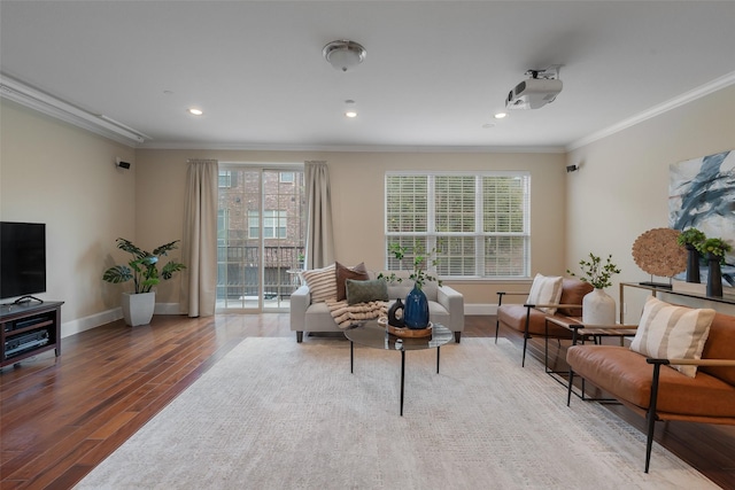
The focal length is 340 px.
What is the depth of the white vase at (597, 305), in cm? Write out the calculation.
Edge pixels: (598, 288), (598, 325)
Actual span ~ 31.4 cm
Span in pixels = 325 - 288 = 37 px
Depth = focal length * actual span / span in pixels = 340 * 31.4 / 37 = 288.5 cm
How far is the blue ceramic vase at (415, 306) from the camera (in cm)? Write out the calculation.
Edge pixels: (416, 284), (416, 329)
Actual span ~ 37.5 cm
Span in pixels = 329 - 284 = 45 px
Depth = focal length * actual span / span in pixels = 340 * 37.5 / 45 = 283.3 cm
